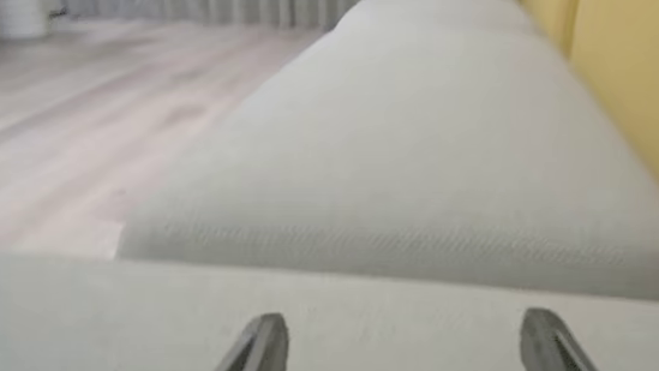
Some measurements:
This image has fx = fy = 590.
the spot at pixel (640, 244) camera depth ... 50.5 cm
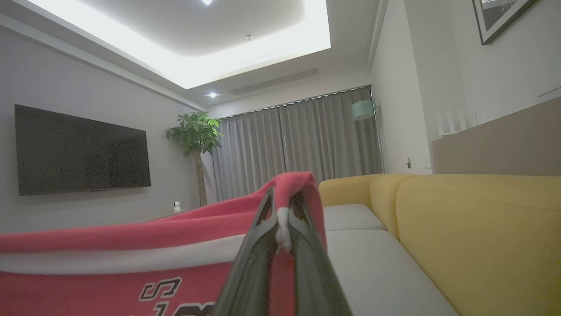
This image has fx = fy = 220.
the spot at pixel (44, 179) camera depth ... 171.1 cm
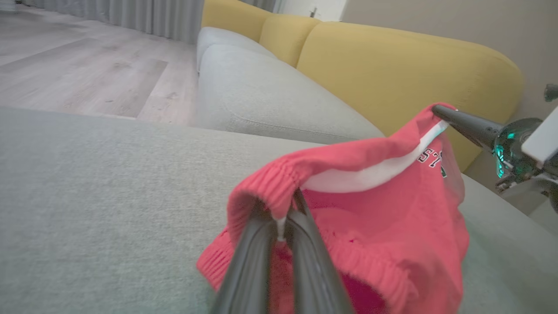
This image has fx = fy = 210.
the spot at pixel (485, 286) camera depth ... 18.8 cm
